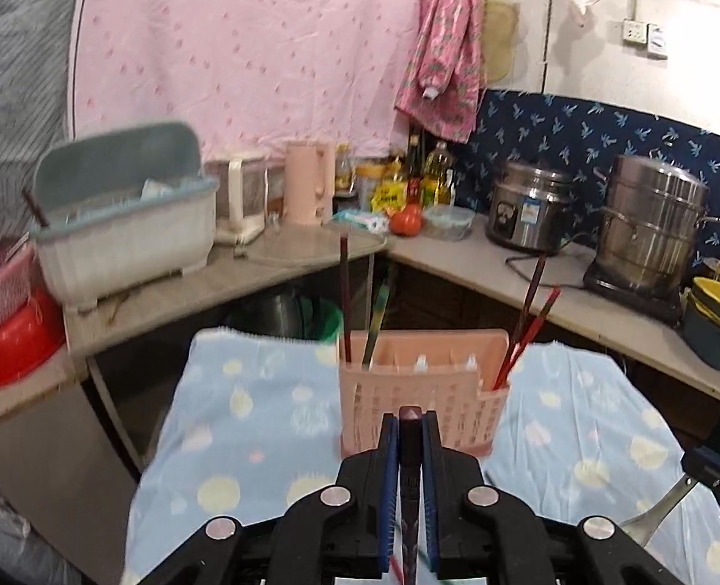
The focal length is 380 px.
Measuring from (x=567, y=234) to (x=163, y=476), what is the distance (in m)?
1.36

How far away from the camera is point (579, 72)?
1.04m

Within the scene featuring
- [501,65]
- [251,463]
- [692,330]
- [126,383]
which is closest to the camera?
[251,463]

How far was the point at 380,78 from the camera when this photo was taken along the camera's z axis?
4.097 ft

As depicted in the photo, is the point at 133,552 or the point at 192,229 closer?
the point at 133,552

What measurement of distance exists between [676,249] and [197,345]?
102.8cm

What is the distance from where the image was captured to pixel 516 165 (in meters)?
0.98

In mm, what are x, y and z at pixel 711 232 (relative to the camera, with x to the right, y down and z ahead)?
(1060, -222, 765)

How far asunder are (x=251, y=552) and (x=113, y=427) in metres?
0.77

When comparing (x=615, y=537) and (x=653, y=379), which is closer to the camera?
(x=615, y=537)

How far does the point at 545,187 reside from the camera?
95.5 centimetres

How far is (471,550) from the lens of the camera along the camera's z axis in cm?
5.8

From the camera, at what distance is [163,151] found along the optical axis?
0.74m

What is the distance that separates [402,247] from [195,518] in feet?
2.76

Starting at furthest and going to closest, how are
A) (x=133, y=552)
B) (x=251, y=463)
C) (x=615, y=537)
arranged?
(x=251, y=463) → (x=133, y=552) → (x=615, y=537)

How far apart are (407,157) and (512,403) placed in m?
1.06

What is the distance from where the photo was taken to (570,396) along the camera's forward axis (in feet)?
1.62

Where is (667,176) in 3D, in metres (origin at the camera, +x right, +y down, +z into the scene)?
(0.663, -0.280, 0.597)

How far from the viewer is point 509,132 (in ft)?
4.00

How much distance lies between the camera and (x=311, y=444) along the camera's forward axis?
43.4 centimetres

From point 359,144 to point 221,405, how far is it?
43.53 inches

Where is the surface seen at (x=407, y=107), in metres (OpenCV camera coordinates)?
(0.149, -0.657, 1.208)

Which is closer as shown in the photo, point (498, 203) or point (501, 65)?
point (498, 203)
